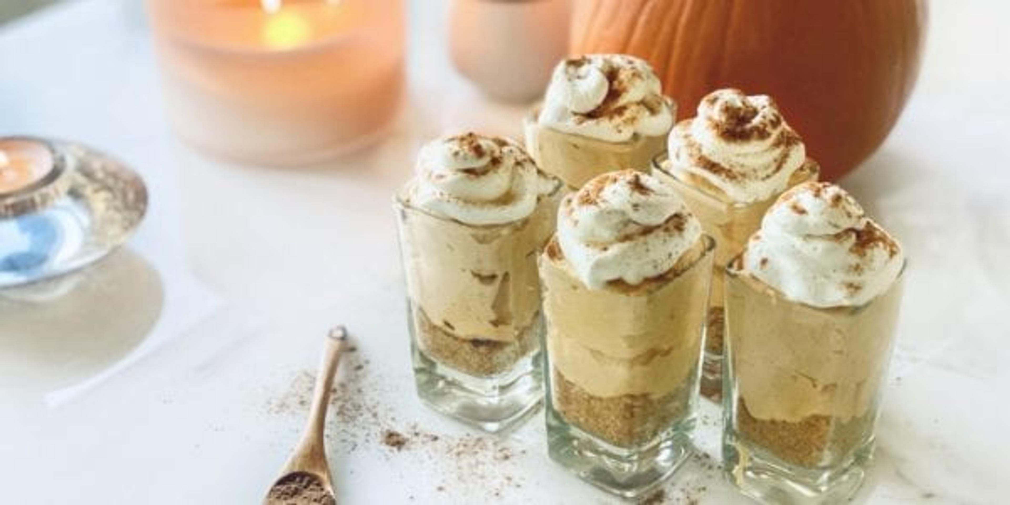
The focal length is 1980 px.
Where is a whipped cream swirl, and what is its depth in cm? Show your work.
Position in the image: (823, 250)
Endpoints: (755, 233), (900, 270)
Span in the image = sqrt((900 - 755)**2 + (270 - 233)**2) = 150 px
True span ~ 4.2 cm
Distance = focal length * true span / span in the image = 1980 * 4.2 / 150 = 55.4 cm
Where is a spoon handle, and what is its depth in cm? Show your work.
Position in the image: (317, 408)
Endpoints: (305, 469), (337, 327)
Span in the image = sqrt((337 - 305)**2 + (469 - 327)**2) = 146 px
True span ~ 4.5 cm
Distance = focal length * true span / span in the image = 1980 * 4.5 / 146 = 61.0 cm
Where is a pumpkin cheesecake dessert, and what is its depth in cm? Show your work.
Position in the image: (625, 330)
Endpoints: (619, 494), (628, 170)
Span in the image = sqrt((628 - 619)**2 + (494 - 170)**2) = 324 px
True span ~ 9.3 cm
Distance = focal length * true span / span in the image = 1980 * 9.3 / 324 = 56.8 cm
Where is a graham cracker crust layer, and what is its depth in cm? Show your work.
Position in the image: (617, 412)
Endpoints: (554, 404), (678, 419)
Span in the image = sqrt((678 - 554)**2 + (419 - 404)**2) = 125 px
True span ~ 3.7 cm
Distance = focal length * true span / span in the image = 1980 * 3.7 / 125 = 58.6 cm
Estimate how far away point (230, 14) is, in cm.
73.3
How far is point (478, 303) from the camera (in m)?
0.60
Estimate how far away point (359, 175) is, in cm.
75.6
